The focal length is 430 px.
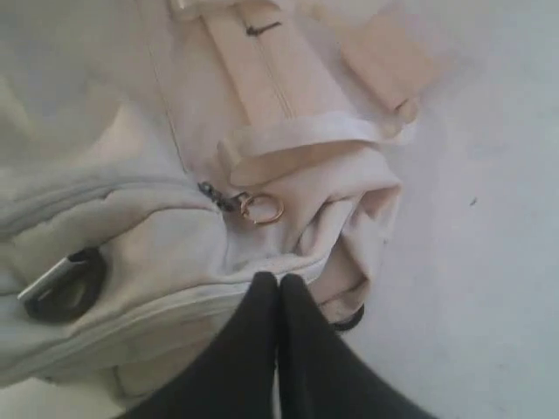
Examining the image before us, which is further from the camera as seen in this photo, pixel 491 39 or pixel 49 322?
pixel 491 39

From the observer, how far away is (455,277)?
12.29 inches

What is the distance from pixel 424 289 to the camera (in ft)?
1.035

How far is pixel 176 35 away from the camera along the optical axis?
0.433 metres

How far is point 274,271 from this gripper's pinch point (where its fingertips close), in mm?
113

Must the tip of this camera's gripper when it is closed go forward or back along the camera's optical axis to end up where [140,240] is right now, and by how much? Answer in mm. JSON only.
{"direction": "forward", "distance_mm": 108}

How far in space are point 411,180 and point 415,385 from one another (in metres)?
0.159

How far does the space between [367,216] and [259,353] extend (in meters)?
0.250

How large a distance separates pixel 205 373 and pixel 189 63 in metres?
0.392

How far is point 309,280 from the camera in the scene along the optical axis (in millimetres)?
244

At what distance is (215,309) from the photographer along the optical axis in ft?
0.706

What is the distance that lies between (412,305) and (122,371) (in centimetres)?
21.5

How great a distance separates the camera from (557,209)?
1.022ft

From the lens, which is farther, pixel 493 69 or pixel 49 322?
pixel 493 69

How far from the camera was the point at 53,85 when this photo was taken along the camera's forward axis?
0.431m

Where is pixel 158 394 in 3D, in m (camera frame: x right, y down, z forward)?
(-0.018, 0.030, 0.064)

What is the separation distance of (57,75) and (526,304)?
455 mm

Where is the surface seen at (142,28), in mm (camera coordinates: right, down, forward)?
(-137, -164, 438)

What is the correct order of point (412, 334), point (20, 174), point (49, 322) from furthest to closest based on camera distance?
1. point (20, 174)
2. point (412, 334)
3. point (49, 322)

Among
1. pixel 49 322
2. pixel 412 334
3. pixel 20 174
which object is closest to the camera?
pixel 49 322

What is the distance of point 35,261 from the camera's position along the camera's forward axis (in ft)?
0.815

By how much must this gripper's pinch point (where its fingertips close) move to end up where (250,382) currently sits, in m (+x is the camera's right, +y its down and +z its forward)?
(-0.004, -0.002, -0.052)

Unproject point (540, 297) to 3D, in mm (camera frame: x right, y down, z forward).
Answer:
(173, 70, 287)

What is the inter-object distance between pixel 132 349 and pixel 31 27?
0.380 metres

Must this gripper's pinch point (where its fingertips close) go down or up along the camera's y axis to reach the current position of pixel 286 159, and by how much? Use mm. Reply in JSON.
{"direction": "up", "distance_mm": 55}

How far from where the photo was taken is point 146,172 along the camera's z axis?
0.770ft

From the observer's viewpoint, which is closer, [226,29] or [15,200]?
[15,200]
